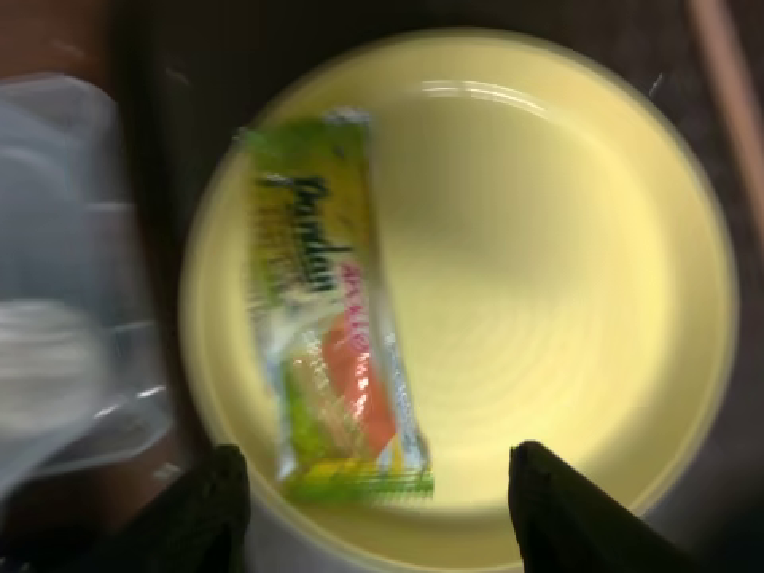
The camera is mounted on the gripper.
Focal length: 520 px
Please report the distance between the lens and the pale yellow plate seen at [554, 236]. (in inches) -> Maybe 7.3 in.
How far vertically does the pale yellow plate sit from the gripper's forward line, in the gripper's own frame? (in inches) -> About 0.3 in up.
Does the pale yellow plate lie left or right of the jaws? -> For the pale yellow plate, it's right.
